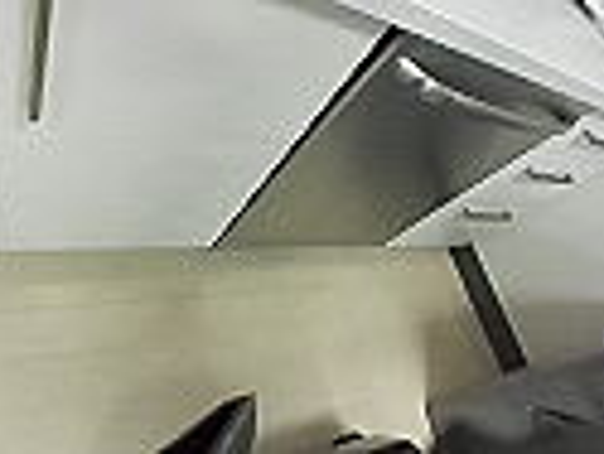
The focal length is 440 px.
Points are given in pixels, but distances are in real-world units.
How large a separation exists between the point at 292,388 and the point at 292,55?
0.886 metres

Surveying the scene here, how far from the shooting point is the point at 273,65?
62.9cm

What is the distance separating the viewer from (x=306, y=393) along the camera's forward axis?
1203mm

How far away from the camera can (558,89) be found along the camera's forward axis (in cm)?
81.3

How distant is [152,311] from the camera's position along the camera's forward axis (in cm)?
109.4

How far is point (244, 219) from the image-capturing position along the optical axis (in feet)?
3.443

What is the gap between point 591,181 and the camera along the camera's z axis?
1392 mm

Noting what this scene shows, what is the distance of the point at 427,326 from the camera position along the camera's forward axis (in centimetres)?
157.9

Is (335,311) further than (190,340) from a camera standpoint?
Yes

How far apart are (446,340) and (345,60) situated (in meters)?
1.252

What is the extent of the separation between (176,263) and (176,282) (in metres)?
0.056

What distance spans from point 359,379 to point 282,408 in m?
0.282

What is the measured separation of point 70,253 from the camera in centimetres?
106.1

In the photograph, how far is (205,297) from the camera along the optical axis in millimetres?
1187

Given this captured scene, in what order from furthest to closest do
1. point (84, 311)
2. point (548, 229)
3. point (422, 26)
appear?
1. point (548, 229)
2. point (84, 311)
3. point (422, 26)

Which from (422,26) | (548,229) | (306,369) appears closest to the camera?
(422,26)

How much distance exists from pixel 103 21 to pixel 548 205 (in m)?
1.481

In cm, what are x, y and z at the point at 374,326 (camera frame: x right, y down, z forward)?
(24.1, 32.9, 144.9)

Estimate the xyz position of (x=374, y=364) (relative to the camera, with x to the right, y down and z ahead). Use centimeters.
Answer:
(22.8, 43.3, 137.0)

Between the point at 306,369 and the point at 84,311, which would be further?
the point at 306,369

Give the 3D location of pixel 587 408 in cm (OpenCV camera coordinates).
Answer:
(62.2, 39.6, 94.0)

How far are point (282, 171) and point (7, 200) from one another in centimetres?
49.2

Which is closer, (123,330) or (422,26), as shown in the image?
(422,26)
